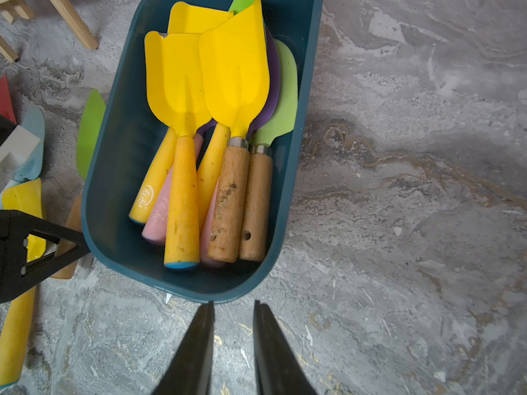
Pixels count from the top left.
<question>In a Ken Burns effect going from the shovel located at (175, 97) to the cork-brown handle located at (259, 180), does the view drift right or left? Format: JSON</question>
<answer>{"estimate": "right"}</answer>
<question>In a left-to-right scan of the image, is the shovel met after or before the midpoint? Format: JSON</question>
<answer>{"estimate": "before"}</answer>
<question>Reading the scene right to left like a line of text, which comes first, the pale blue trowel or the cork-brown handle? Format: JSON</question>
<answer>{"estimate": "the cork-brown handle"}</answer>
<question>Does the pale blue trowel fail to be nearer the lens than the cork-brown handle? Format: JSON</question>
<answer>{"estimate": "yes"}</answer>
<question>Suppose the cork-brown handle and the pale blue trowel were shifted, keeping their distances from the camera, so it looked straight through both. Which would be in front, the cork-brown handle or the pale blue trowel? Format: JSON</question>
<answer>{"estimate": "the cork-brown handle"}</answer>
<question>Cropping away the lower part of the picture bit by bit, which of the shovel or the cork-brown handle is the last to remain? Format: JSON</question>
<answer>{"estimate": "the shovel"}</answer>
